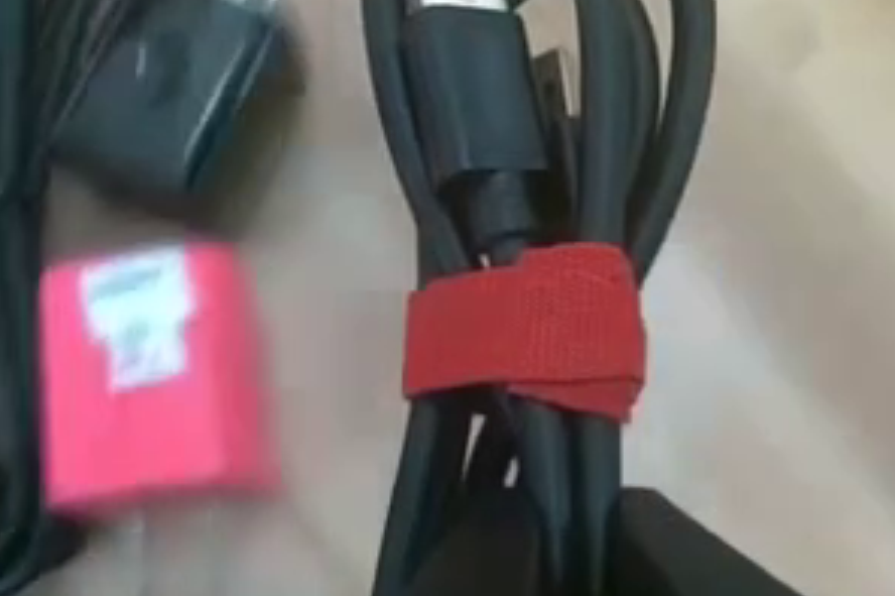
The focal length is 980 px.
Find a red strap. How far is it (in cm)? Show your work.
Location: (524, 325)
Edges: (408, 310), (642, 337)
Apparent span = √((642 − 408)² + (337 − 310)²) = 236 px
Actual span ≈ 2.5 cm
Distance = focal length × actual span ÷ apparent span = 980 × 2.5 ÷ 236 = 10.4 cm
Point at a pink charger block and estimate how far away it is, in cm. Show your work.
Location: (149, 322)
Edges: (132, 252), (164, 495)
Apparent span = √((164 − 132)² + (495 − 252)²) = 245 px
Actual span ≈ 3.9 cm
Distance = focal length × actual span ÷ apparent span = 980 × 3.9 ÷ 245 = 15.6 cm
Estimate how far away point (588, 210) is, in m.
0.10
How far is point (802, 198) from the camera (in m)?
0.20
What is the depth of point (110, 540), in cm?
17.9
